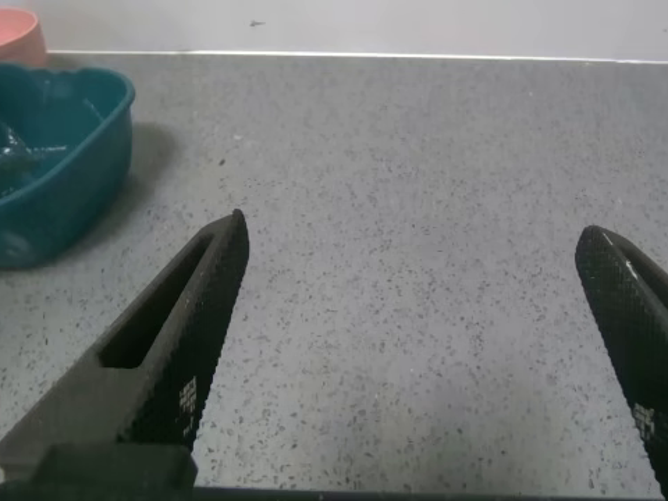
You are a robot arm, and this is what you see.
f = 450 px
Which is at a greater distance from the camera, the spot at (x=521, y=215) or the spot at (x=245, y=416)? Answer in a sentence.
Checking the spot at (x=521, y=215) against the spot at (x=245, y=416), the farther from the camera turns out to be the spot at (x=521, y=215).
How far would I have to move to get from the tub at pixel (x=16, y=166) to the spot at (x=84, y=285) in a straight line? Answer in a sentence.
The direct distance between the tub at pixel (x=16, y=166) and the spot at (x=84, y=285) works out to 18.9 cm.
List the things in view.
A teal container, part of a pink container, two black gripper fingers, a speckled grey surface and a pale wall.
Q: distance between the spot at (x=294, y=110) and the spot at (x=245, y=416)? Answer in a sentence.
The spot at (x=245, y=416) lies at a distance from the spot at (x=294, y=110) of about 36.0 cm.
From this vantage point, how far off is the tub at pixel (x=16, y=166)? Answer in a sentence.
From the viewpoint of this photo, the tub at pixel (x=16, y=166) is 45.6 cm away.
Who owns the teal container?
The photo can't tell.
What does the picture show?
A speckled grey surface seen between two black gripper fingers, with a teal container and part of a pink one at the left edge.
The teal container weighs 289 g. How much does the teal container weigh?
It weighs 289 g.
